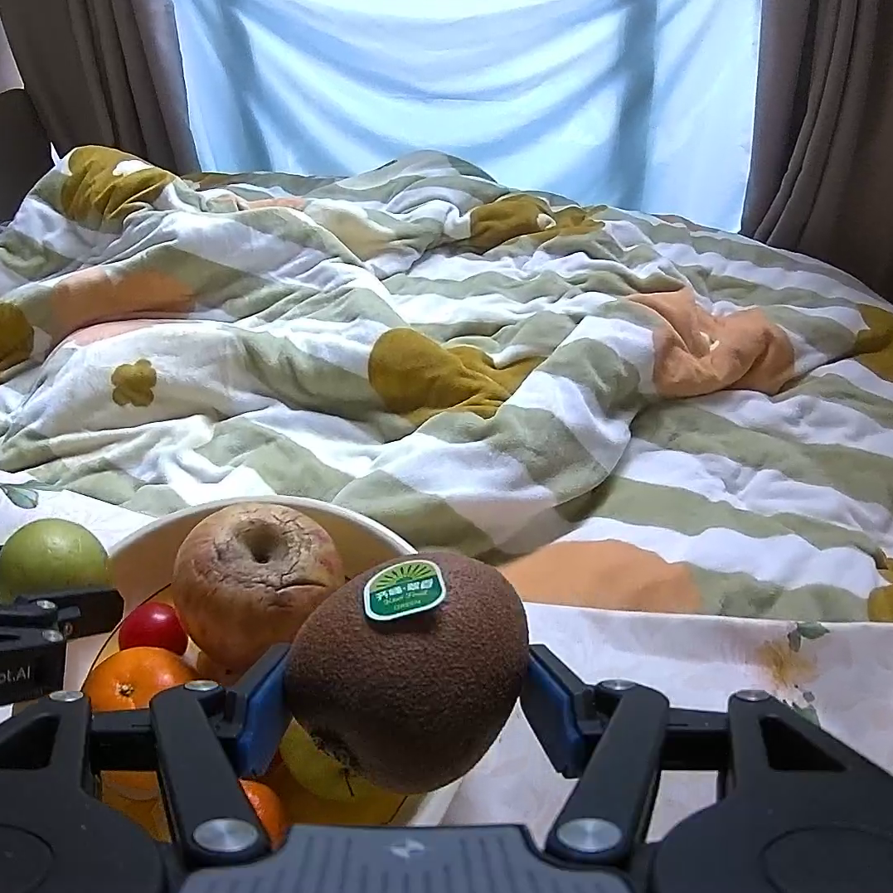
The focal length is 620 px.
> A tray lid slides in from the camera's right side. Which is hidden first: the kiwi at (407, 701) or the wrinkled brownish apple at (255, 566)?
the kiwi
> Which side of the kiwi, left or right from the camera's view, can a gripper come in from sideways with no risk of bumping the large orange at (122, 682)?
right
